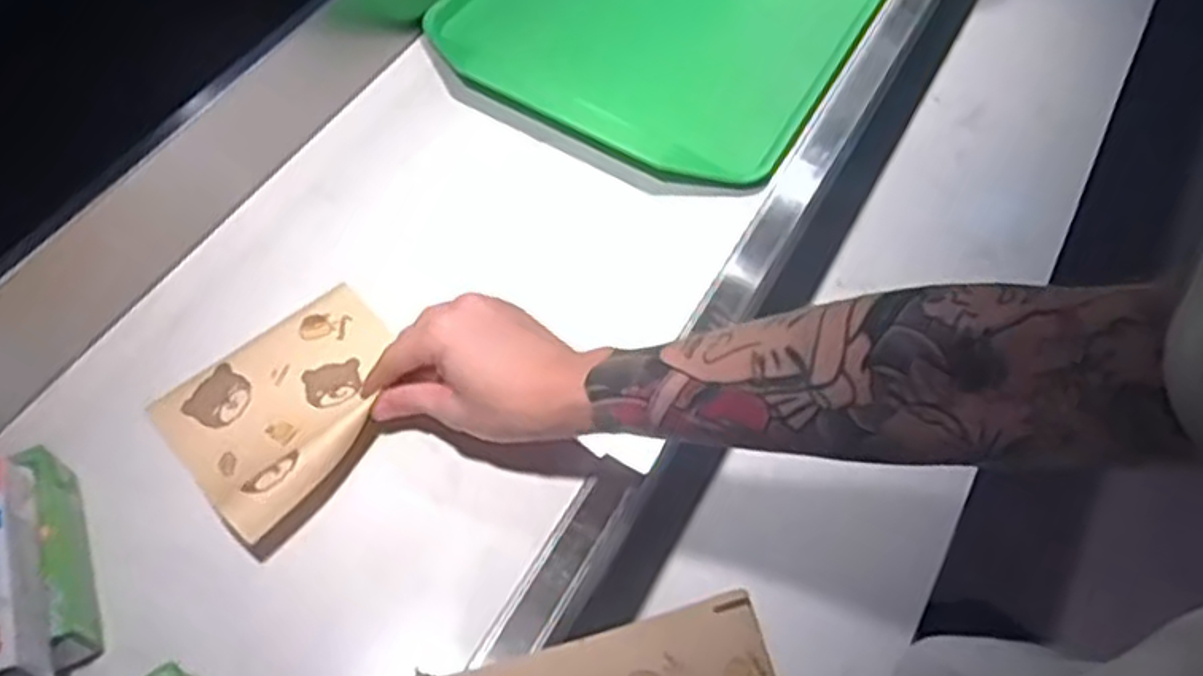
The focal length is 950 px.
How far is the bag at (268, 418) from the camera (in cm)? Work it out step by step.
Endpoints: (191, 479), (391, 334)
Actual span ~ 14.6 cm
Span in the image = sqrt((391 - 191)**2 + (479 - 334)**2) = 247 px
Depth = focal length * actual span / span in the image = 950 * 14.6 / 247 = 56.2 cm
